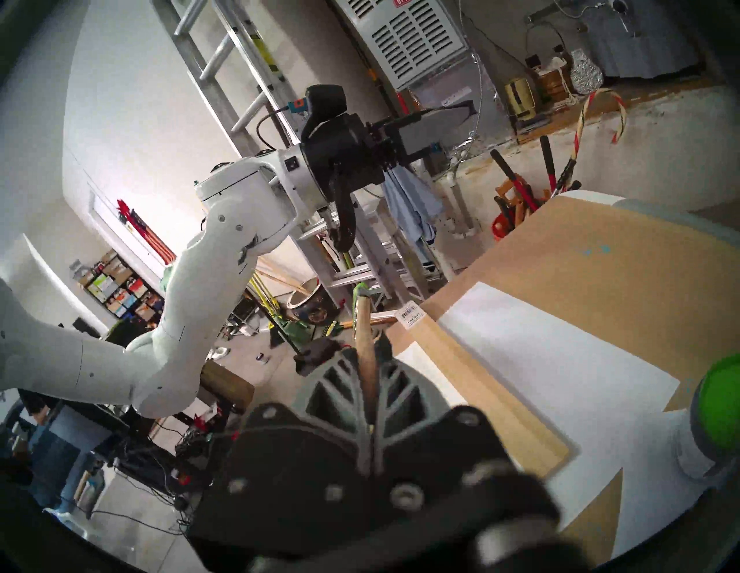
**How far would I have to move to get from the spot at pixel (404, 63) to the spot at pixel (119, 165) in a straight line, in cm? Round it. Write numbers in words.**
two hundred seventy-six centimetres

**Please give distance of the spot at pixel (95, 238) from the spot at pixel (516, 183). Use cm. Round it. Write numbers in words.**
five hundred fifty-one centimetres

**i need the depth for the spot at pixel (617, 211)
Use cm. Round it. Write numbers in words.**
thirty-five centimetres

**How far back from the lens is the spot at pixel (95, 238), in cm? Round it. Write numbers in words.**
three hundred seventy centimetres

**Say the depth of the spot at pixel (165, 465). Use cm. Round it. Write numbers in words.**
one hundred thirty-two centimetres

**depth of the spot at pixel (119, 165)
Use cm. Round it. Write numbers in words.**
two hundred twenty-five centimetres

